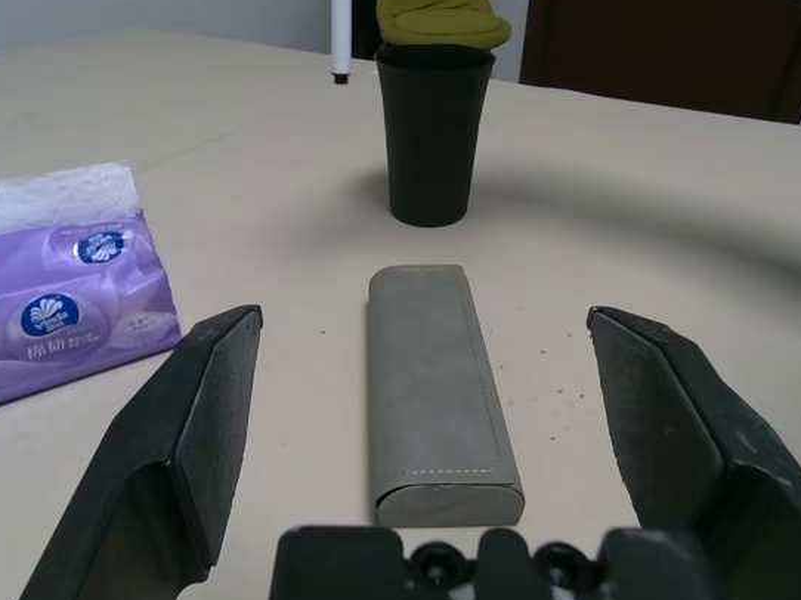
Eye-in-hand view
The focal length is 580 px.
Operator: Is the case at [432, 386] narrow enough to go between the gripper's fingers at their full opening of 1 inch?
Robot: no
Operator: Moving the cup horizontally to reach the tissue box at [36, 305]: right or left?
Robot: left
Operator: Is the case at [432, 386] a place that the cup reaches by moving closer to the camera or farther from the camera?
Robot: closer
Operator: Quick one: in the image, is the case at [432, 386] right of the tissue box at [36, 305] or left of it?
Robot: right
